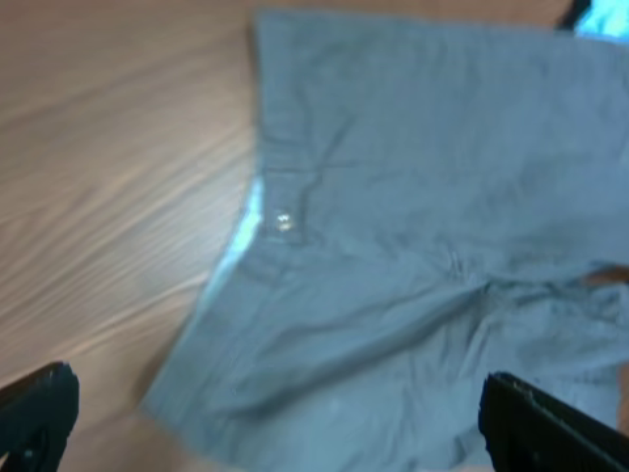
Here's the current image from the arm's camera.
How far away does the spot at pixel column 136, row 80 sit from the point where this was shot? Roughly is fine. Write numbers in words. Answer: forty-one centimetres
How far is the spot at pixel column 203, row 307 from me, looking through this camera? Roughly is fine. Write numbers in words. Answer: thirty-nine centimetres
Distance of the spot at pixel column 317, row 181 from the lens? Roughly is fine. Write numbers in words. Answer: forty-four centimetres
What's the camera's distance to the spot at pixel column 604, row 203? Roughly is fine. Write numbers in words. Answer: fifty-one centimetres
Which one is deeper in the image, the spot at pixel column 581, row 182 or the spot at pixel column 197, row 397? Answer: the spot at pixel column 581, row 182
